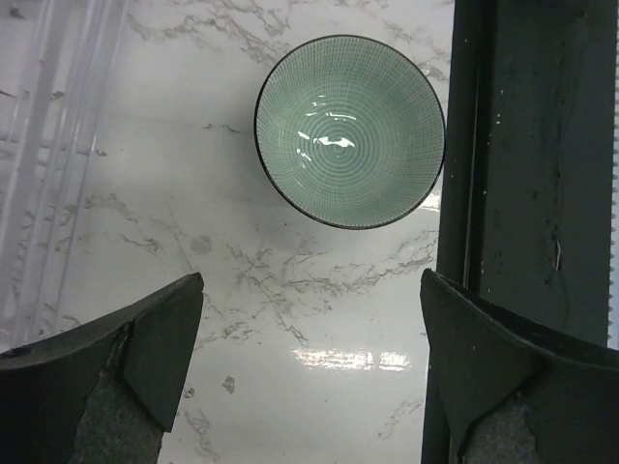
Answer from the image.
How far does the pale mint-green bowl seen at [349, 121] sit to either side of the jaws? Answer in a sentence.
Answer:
The off-center distance of the pale mint-green bowl seen at [349, 121] from the gripper centerline is 2.5 centimetres right.
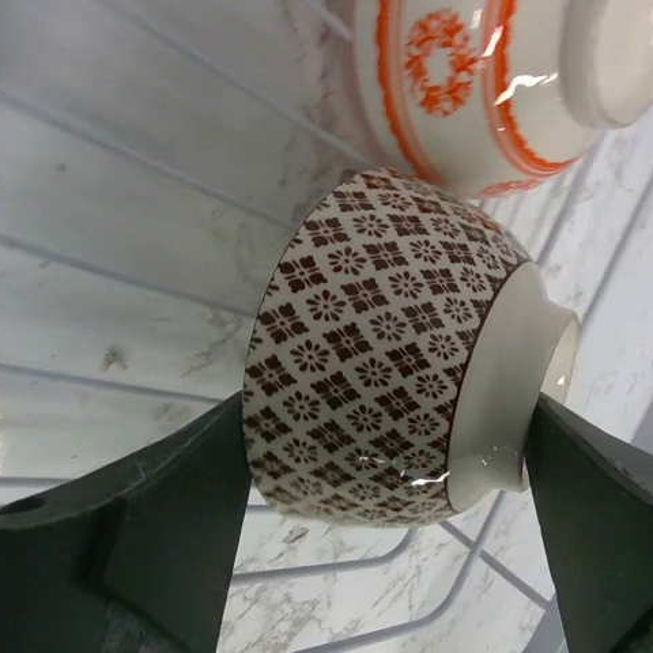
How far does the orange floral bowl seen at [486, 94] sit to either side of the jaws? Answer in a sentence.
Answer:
The off-center distance of the orange floral bowl seen at [486, 94] from the gripper centerline is 2.8 centimetres right.
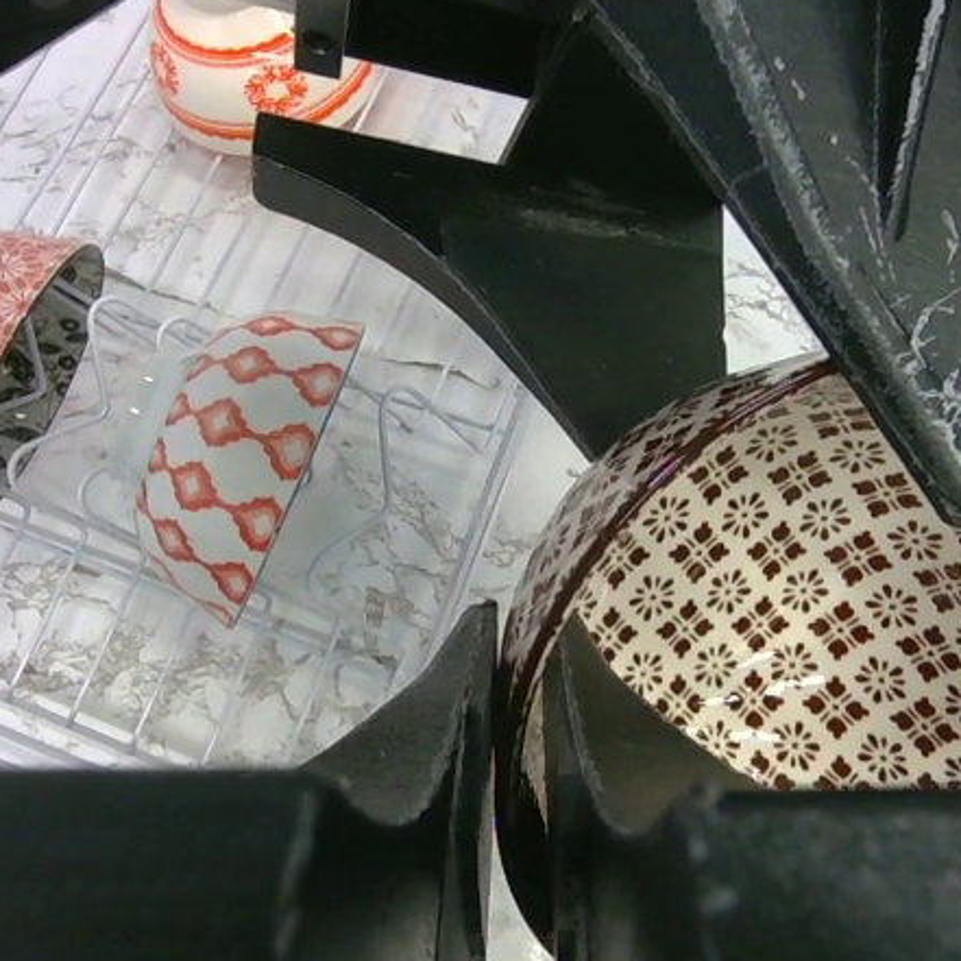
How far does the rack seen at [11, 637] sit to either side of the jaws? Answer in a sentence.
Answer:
The off-center distance of the rack seen at [11, 637] from the gripper centerline is 22.7 centimetres left.
